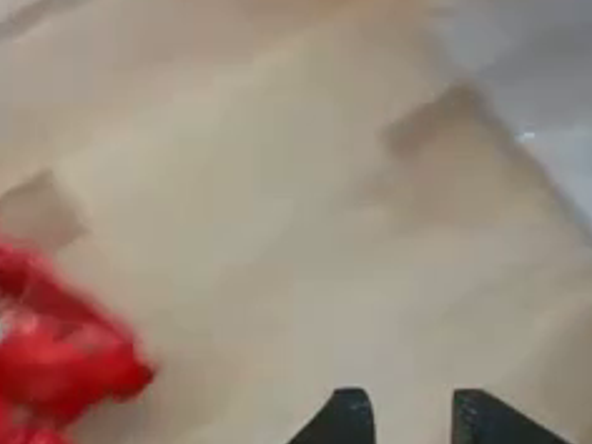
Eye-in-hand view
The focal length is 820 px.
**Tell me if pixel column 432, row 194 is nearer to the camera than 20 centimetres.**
No.

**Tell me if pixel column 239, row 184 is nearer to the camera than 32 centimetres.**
Yes.

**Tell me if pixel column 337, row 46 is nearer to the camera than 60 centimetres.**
Yes.

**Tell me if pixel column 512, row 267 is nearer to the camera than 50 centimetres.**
Yes.

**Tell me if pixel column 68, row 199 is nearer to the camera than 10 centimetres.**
No.

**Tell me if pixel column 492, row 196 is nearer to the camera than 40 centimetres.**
Yes.

